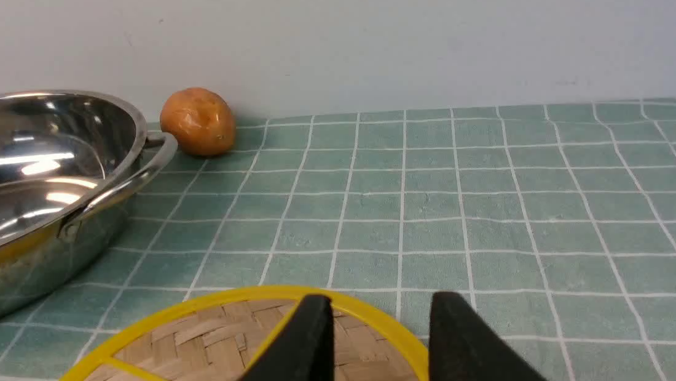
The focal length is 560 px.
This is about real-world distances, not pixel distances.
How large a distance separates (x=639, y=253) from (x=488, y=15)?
273 mm

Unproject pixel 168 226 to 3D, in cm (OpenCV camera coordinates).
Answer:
(-14.1, 3.0, 47.3)

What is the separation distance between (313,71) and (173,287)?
11.13 inches

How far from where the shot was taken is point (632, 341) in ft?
1.020

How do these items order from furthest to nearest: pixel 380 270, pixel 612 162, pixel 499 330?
pixel 612 162 → pixel 380 270 → pixel 499 330

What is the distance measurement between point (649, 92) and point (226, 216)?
0.442m

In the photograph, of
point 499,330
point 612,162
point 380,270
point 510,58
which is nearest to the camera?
point 499,330

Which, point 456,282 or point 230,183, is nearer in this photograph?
point 456,282

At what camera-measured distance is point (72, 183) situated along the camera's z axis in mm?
518

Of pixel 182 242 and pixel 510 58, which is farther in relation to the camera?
pixel 510 58

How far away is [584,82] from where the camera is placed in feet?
1.857

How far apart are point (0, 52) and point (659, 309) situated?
648 millimetres

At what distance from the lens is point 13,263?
34.9cm

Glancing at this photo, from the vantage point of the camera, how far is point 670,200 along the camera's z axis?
0.418 m

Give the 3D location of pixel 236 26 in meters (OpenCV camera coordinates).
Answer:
(-0.102, -0.165, 0.565)

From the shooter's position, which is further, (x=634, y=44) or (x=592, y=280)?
(x=634, y=44)

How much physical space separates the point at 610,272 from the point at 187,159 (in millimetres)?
404

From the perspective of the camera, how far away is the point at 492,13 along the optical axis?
1.747 ft

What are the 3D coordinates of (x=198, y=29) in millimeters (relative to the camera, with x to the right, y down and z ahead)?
(-140, -162, 570)

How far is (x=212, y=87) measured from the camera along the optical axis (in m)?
0.609

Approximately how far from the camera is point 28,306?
1.316ft

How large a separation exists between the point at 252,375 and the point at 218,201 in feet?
1.390

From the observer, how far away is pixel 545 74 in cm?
56.5
